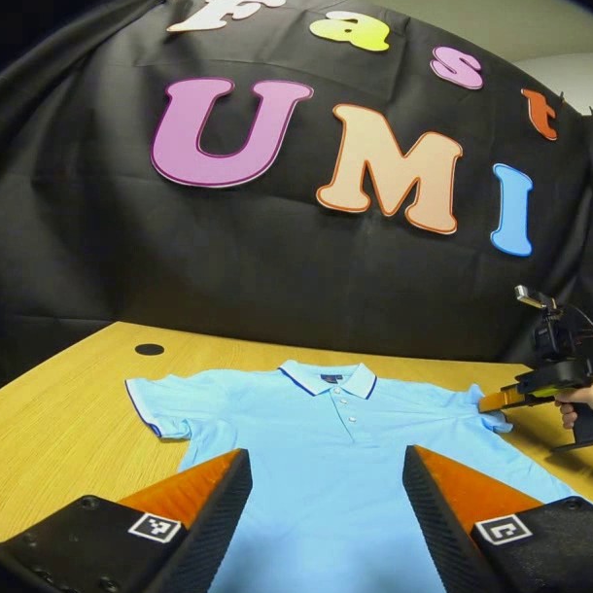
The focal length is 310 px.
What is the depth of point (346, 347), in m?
0.689
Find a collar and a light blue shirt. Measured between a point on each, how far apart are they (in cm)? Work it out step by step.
Collar: at (357, 382), depth ≈ 48.6 cm
Light blue shirt: at (335, 416), depth ≈ 38.4 cm
Offset in the image plane ≈ 4.6 cm
Depth offset = 48.6 - 38.4 = 10.2 cm
Distance = √(offset in the image plane² + depth offset²) = √(4.6² + 10.2²) = 11.2 cm
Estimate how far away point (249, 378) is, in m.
0.456
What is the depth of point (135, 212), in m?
0.504
